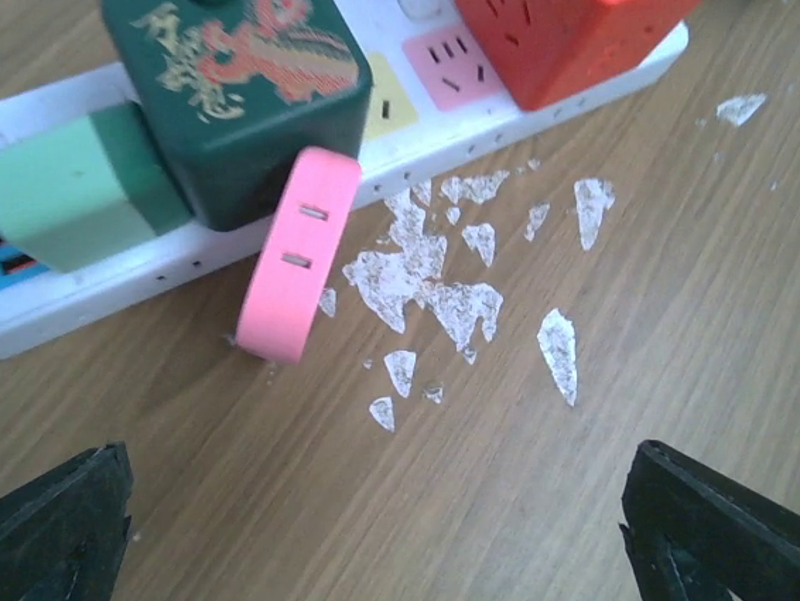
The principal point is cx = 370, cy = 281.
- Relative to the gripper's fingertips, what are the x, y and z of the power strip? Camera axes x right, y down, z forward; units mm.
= -90, -31, 81
